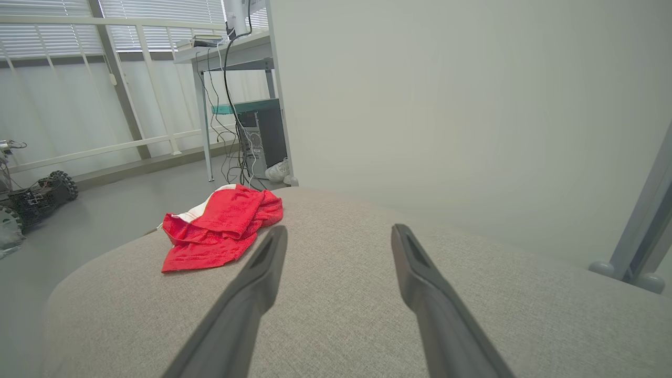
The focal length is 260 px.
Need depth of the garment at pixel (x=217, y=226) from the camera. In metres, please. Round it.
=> 0.36 metres
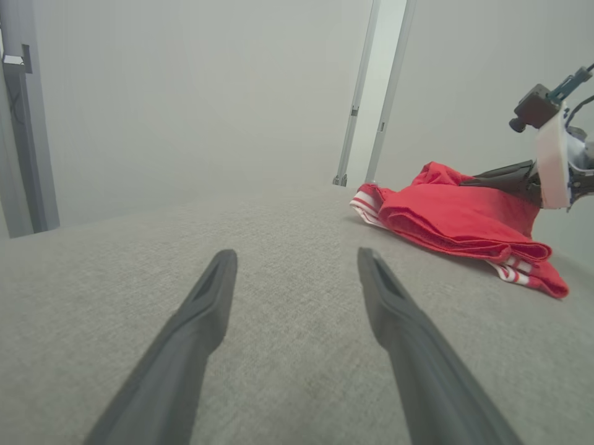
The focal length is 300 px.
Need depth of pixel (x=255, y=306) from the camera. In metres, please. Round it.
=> 0.15 metres
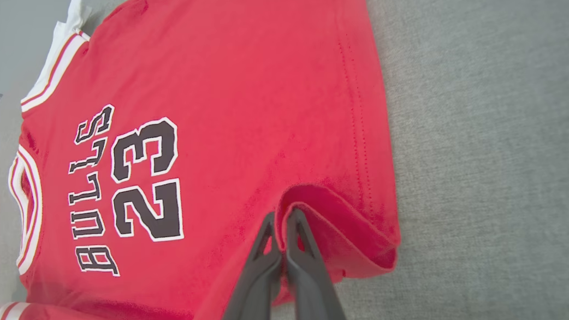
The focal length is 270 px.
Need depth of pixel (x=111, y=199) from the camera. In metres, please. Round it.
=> 0.22 metres
